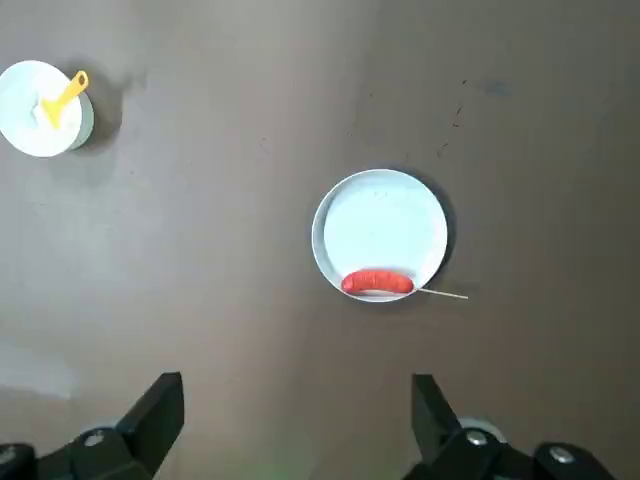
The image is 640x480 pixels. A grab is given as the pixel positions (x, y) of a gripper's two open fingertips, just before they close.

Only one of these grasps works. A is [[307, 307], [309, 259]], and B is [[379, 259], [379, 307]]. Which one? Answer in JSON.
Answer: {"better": "B", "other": "misses"}

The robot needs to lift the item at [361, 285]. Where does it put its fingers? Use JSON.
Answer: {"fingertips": [[378, 260], [401, 302]]}

